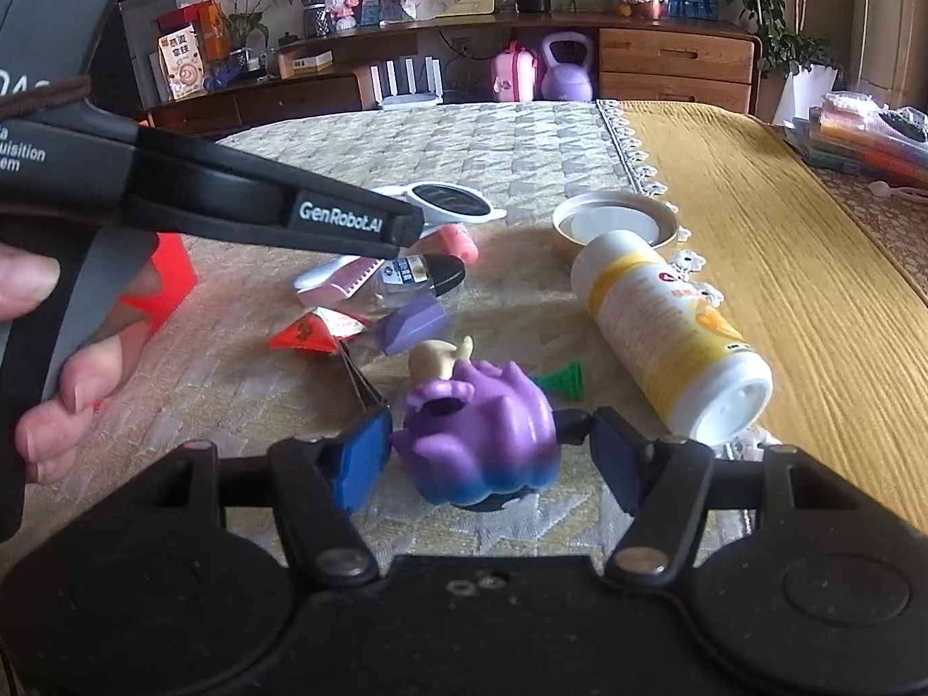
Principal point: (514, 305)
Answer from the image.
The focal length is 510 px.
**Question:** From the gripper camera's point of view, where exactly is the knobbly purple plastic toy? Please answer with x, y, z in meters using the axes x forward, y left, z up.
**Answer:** 0.124, 0.004, -0.034

